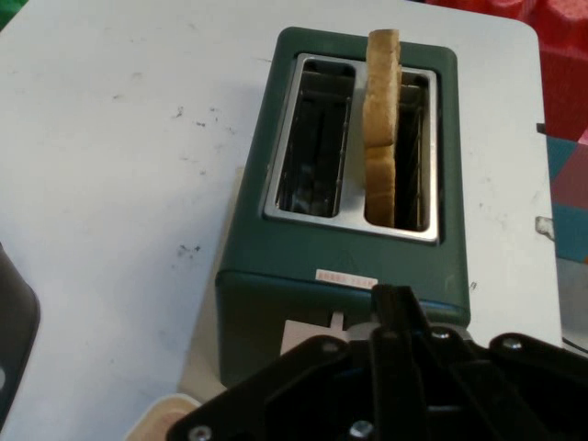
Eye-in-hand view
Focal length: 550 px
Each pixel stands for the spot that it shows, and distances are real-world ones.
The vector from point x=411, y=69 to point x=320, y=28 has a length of 31.8 centimeters.
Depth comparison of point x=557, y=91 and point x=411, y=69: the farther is point x=557, y=91.
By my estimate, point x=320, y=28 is 65.8 centimeters from the camera.
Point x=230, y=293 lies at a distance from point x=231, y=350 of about 6.8 centimeters.
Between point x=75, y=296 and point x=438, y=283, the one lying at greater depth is point x=75, y=296.
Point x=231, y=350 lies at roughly 33.1 centimeters from the camera.
